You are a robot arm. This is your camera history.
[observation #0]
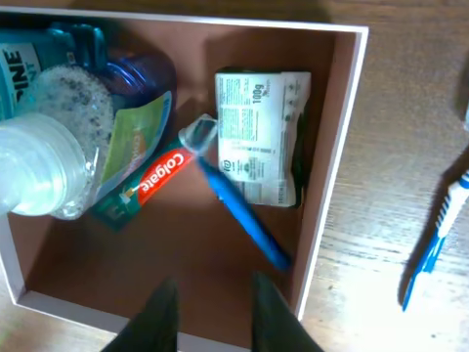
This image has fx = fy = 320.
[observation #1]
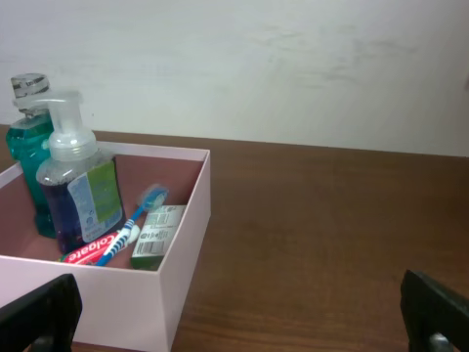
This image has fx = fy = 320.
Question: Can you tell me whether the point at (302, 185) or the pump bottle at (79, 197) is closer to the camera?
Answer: The pump bottle at (79, 197)

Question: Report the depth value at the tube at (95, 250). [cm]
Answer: About 32cm

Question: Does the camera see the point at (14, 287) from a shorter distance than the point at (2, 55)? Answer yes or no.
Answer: Yes

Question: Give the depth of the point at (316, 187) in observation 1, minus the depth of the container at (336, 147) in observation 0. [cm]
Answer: 35cm

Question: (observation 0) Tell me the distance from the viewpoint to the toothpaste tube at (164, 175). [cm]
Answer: About 23cm

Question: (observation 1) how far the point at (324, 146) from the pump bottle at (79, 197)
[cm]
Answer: About 46cm

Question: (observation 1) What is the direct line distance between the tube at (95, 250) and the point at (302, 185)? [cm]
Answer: About 30cm

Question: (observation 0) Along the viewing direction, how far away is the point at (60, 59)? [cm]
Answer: About 18cm

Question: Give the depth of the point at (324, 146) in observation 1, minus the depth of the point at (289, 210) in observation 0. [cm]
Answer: 37cm

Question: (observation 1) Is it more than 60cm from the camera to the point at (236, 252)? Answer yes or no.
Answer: No

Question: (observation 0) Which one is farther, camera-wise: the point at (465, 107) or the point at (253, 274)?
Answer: The point at (253, 274)

